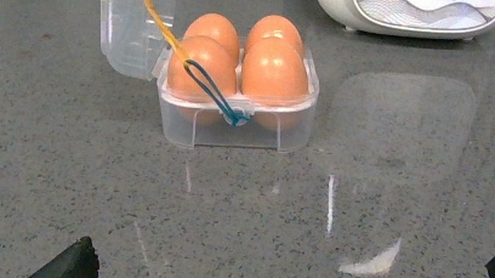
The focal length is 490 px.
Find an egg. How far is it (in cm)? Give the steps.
Location: (215, 26)
Edges: (193, 22), (238, 44)
Apparent size = √((238 - 193)² + (44 - 22)²) = 50 px
Physical size ≈ 3.4 cm
Distance = focal length × physical size / apparent size = 490 × 3.4 / 50 = 33.3 cm
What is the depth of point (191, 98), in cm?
28.1
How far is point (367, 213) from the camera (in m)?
0.26
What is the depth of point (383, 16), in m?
0.46
